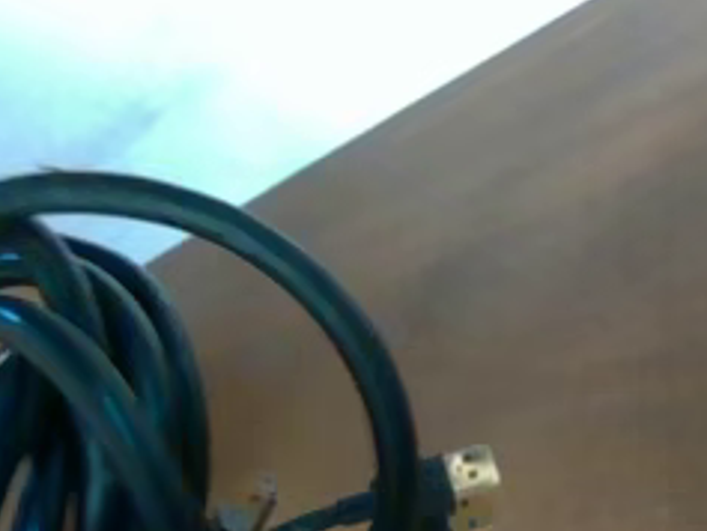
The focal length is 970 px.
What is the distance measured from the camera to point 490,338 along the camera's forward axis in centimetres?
56.0

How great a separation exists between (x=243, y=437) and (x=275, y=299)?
0.112 meters

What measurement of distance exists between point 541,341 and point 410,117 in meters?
0.270

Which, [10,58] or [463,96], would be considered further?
[10,58]

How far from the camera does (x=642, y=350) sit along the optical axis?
46.0 centimetres

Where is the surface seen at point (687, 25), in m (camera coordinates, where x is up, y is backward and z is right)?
(0.135, -0.522, 0.186)

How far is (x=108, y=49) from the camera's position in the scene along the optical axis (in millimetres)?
753

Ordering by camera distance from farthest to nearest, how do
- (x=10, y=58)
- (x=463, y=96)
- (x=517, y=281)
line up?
(x=10, y=58), (x=463, y=96), (x=517, y=281)

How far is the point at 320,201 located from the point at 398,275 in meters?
0.161

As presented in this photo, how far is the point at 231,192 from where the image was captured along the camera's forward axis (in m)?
0.913

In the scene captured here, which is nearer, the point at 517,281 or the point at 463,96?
the point at 517,281

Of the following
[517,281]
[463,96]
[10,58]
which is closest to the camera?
[517,281]

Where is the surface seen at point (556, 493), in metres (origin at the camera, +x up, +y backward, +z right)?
(-0.114, -0.472, 0.101)

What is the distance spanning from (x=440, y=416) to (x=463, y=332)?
52 mm

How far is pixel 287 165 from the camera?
0.854m

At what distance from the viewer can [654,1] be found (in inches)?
21.76

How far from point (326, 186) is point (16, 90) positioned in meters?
0.246

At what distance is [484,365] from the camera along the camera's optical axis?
0.556 metres

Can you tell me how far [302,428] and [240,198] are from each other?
0.291m

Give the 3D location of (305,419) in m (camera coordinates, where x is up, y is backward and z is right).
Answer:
(-0.108, -0.699, -0.030)

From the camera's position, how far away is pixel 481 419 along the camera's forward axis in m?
0.541

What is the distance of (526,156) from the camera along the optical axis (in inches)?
23.57

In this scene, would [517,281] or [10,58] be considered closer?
[517,281]
